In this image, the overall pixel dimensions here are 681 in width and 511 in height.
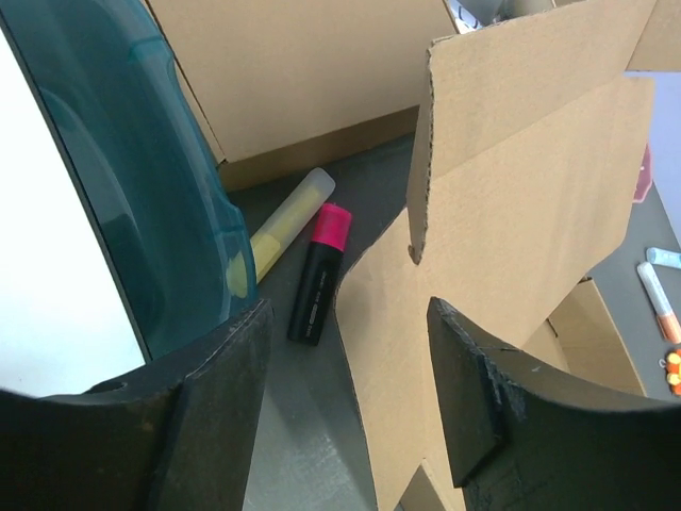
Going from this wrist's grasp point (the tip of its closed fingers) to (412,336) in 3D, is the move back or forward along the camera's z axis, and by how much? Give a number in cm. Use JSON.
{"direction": "forward", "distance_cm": 4.6}

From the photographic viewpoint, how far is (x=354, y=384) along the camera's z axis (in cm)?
16.7

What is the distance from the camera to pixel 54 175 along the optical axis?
195 mm

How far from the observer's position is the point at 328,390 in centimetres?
30.5

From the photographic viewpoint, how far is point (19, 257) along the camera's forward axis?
7.28 inches

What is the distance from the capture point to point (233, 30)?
24.9 cm

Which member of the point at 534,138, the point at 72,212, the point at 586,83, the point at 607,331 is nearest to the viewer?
the point at 72,212

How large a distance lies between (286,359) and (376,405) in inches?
4.82

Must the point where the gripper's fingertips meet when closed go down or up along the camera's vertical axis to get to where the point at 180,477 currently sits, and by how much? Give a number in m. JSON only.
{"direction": "down", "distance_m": 0.019}

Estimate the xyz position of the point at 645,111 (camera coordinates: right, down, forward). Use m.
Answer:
(0.250, -0.121, 0.343)

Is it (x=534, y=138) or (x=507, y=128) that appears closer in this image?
(x=507, y=128)

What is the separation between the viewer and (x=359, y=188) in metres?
0.353

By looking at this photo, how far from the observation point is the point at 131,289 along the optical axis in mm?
246

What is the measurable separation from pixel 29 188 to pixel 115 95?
6.4 centimetres

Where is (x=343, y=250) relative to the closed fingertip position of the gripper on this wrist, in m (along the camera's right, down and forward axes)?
(-0.003, -0.023, 0.169)

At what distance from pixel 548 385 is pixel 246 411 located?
0.076m

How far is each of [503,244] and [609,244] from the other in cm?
21.7

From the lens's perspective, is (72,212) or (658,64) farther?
(658,64)

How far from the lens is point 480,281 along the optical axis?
23.8 centimetres

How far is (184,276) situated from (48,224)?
68mm

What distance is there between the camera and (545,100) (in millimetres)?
221

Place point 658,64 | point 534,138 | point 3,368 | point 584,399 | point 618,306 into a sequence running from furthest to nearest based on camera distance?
point 618,306 → point 658,64 → point 534,138 → point 3,368 → point 584,399

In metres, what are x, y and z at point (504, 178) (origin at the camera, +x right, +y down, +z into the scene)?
(0.085, -0.042, 0.222)

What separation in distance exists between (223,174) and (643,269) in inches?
23.17

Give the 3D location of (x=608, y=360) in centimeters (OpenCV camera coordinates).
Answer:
(26.4, 10.5, 41.5)

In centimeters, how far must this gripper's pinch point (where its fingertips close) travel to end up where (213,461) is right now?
7.3
